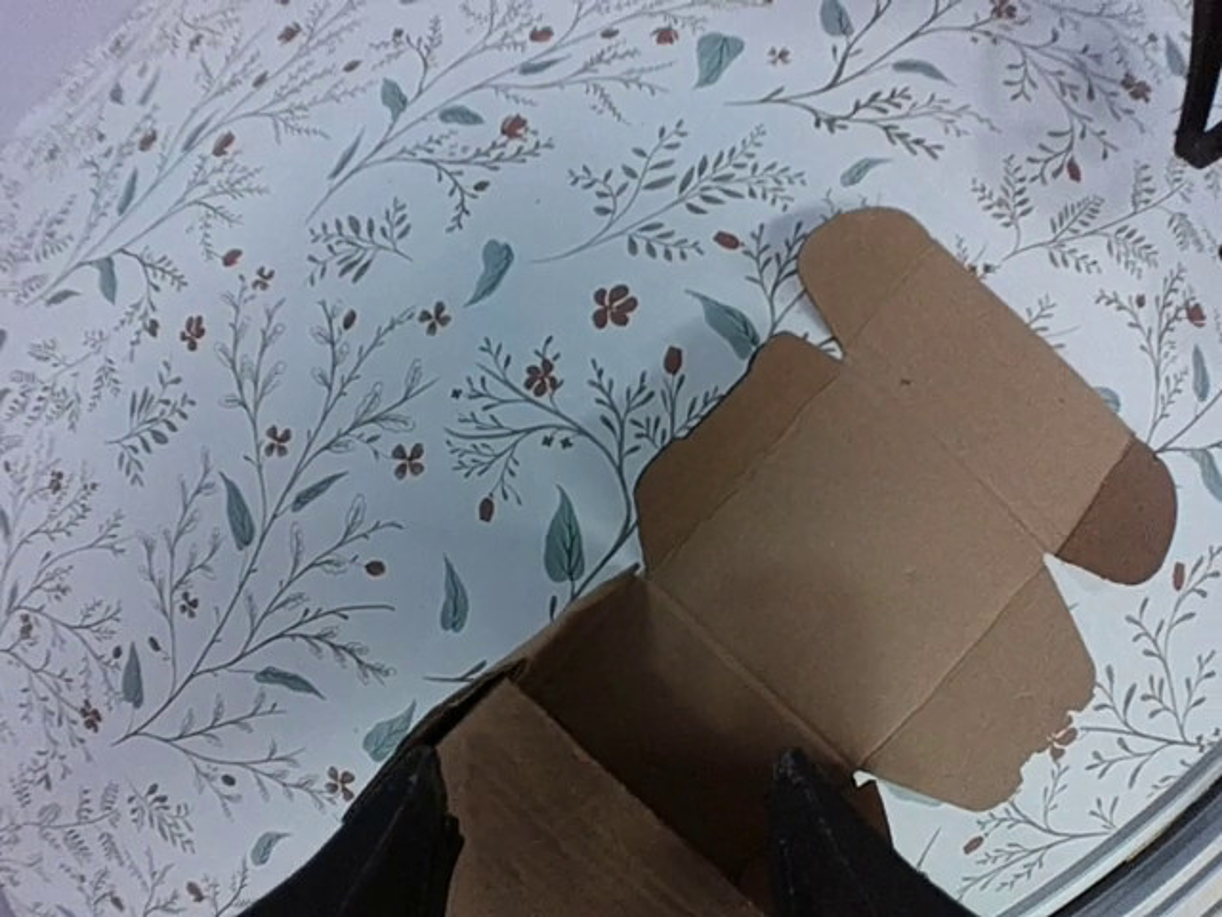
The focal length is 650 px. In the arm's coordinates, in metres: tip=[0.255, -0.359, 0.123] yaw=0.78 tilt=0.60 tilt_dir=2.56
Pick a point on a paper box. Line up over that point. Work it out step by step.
Paper box: pixel (846, 600)
Going straight down, the gripper lands at: (658, 660)
Offset right in the picture ≈ 0.062 m
Offset up in the picture ≈ 0.019 m
Picture right, in the arm's axes = (cos(yaw), sin(yaw)) = (cos(0.78), sin(0.78)) = (0.711, 0.703)
Picture up, in the arm's axes = (-sin(yaw), cos(yaw)) = (-0.703, 0.711)
Move = offset right × picture right + offset up × picture up = 0.062 × (0.711, 0.703) + 0.019 × (-0.703, 0.711) = (0.031, 0.057) m
Target = tip + move = (0.255, -0.359) + (0.031, 0.057) = (0.286, -0.302) m
Distance to move = √(0.031² + 0.057²) = 0.065 m
Already lined up (within 0.02 m)? 0.065 ≥ 0.02, so no
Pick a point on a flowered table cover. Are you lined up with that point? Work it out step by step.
Flowered table cover: pixel (375, 281)
Going straight down, the gripper lands at: (658, 660)
Offset right in the picture ≈ -0.112 m
Offset up in the picture ≈ 0.142 m
Picture right, in the arm's axes = (cos(yaw), sin(yaw)) = (cos(0.78), sin(0.78)) = (0.711, 0.703)
Picture up, in the arm's axes = (-sin(yaw), cos(yaw)) = (-0.703, 0.711)
Move = offset right × picture right + offset up × picture up = -0.112 × (0.711, 0.703) + 0.142 × (-0.703, 0.711) = (-0.179, 0.022) m
Target = tip + move = (0.255, -0.359) + (-0.179, 0.022) = (0.076, -0.337) m
Distance to move = √((-0.179)² + 0.022²) = 0.180 m
Lined up (within 0.02 m)? 0.180 ≥ 0.02, so no
